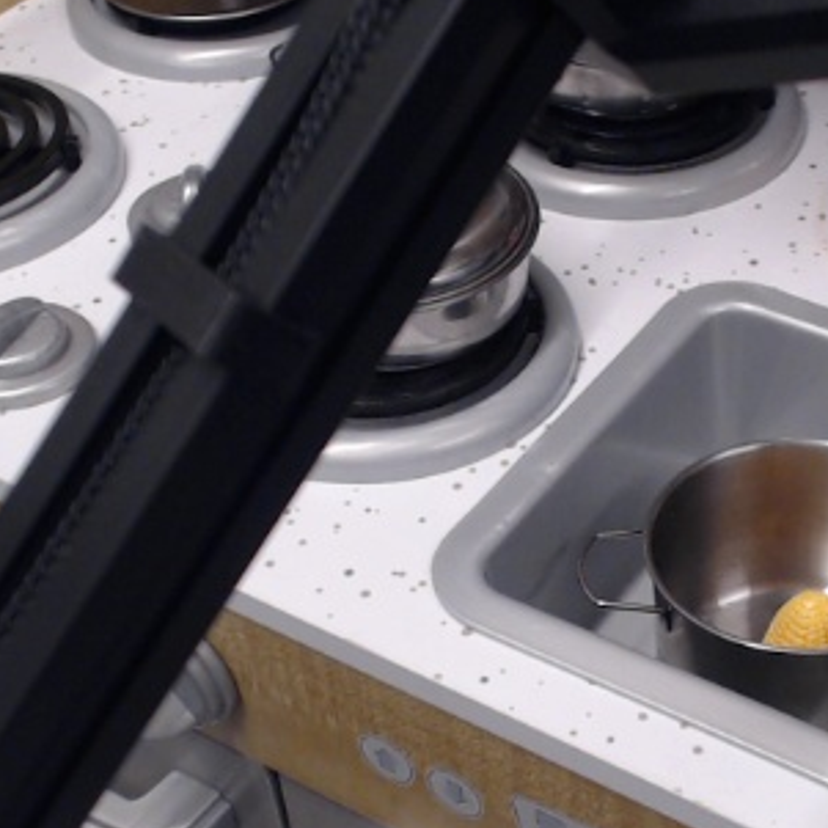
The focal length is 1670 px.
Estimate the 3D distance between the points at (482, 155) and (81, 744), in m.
0.081
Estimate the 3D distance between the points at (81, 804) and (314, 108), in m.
0.084
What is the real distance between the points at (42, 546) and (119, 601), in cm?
1.0
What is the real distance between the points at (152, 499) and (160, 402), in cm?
1.0
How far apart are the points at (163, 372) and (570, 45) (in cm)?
5.8
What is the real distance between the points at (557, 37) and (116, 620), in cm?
8.1
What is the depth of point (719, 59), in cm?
18.3
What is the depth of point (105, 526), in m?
0.179
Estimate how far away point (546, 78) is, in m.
0.188
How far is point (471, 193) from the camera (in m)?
0.189
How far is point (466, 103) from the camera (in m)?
0.182
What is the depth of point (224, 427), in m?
0.181
